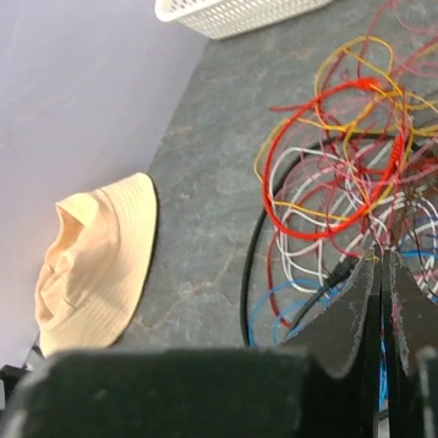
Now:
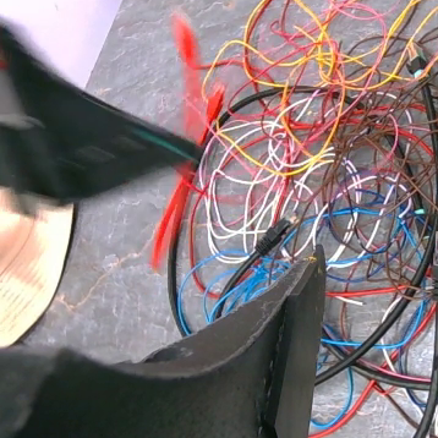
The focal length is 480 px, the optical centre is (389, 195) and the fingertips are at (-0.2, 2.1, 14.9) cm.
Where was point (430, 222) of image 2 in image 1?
out of view
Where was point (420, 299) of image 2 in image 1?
out of view
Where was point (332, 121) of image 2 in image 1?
[402, 168]
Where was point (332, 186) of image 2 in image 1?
[401, 228]
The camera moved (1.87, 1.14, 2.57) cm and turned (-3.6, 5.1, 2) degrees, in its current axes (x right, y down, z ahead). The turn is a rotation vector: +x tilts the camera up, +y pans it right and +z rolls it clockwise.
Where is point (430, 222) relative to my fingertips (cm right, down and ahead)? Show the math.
Same point in image 1: out of view, so can't triangulate
Estimated depth ≈ 32.8 cm
Right of the camera = (x − centre x) × depth ÷ focal length = (430 − 389) × 32.8 ÷ 480 = 2.8 cm
Down from the camera = (y − centre y) × depth ÷ focal length = (222 − 195) × 32.8 ÷ 480 = 1.8 cm
From the fingertips = (right, down, depth) − fingertips = (2.8, 1.8, 32.8) − (-0.2, 2.1, 14.9) = (3.0, -0.3, 17.9) cm
Between the fingers? no
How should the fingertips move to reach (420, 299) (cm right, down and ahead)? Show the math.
Same point in image 1: out of view, so can't triangulate
Estimated depth ≈ 31.5 cm
Right of the camera = (x − centre x) × depth ÷ focal length = (420 − 389) × 31.5 ÷ 480 = 2.0 cm
Down from the camera = (y − centre y) × depth ÷ focal length = (299 − 195) × 31.5 ÷ 480 = 6.8 cm
From the fingertips = (right, down, depth) − fingertips = (2.0, 6.8, 31.5) − (-0.2, 2.1, 14.9) = (2.2, 4.7, 16.6) cm
Between the fingers? no
